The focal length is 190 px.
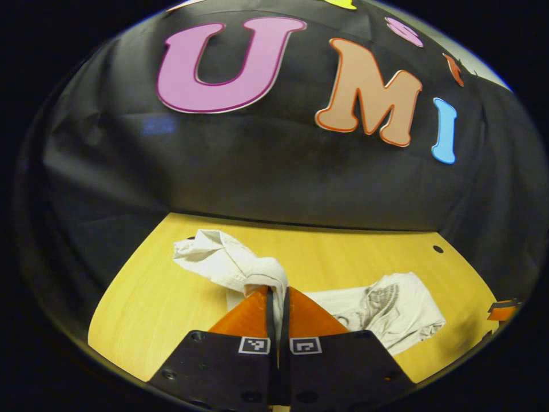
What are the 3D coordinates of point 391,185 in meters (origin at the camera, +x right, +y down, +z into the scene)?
(0.357, -0.073, 0.476)

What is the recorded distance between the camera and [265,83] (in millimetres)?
293

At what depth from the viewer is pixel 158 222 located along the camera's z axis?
1.584ft

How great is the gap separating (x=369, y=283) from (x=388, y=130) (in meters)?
0.442

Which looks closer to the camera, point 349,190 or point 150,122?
point 150,122

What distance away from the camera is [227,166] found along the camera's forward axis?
40.5 cm

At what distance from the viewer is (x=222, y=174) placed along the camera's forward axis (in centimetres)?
41.7

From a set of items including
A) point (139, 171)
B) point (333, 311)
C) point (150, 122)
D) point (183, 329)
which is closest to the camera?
point (183, 329)

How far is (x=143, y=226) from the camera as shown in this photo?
1.510 feet

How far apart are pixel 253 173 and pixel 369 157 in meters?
0.308

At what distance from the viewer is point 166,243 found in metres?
0.385

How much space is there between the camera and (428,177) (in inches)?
18.36

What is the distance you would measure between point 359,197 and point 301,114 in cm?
31.0

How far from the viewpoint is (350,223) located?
540 mm

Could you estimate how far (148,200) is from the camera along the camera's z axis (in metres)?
0.430

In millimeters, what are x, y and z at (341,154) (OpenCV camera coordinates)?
(162, -144, 412)

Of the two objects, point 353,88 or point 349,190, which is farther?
point 349,190

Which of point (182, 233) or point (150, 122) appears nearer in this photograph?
point (150, 122)

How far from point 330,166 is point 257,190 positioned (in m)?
0.195

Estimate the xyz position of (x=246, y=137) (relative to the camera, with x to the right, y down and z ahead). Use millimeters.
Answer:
(-62, -167, 366)

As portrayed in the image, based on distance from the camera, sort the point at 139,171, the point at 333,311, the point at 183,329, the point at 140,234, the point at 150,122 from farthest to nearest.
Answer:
1. the point at 140,234
2. the point at 139,171
3. the point at 150,122
4. the point at 333,311
5. the point at 183,329

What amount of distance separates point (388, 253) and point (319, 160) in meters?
0.362

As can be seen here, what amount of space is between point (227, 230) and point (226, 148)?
24.2cm
